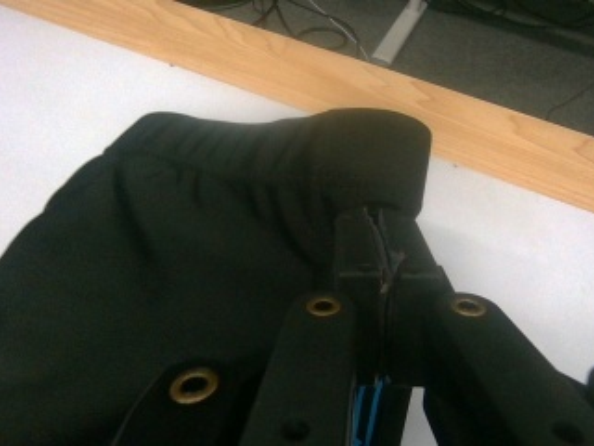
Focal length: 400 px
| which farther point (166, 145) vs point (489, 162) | Point (489, 162). |
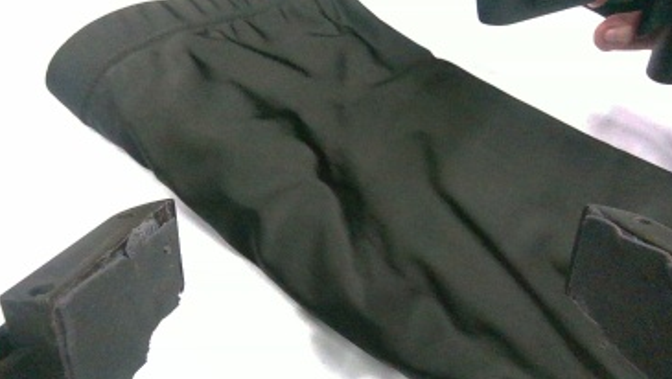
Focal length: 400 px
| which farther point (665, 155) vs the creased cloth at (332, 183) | Point (665, 155). |
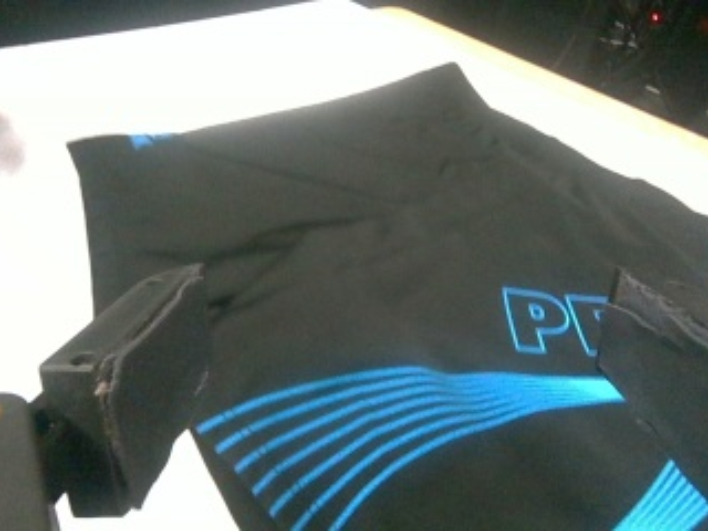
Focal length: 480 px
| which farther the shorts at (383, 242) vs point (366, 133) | Point (366, 133). |
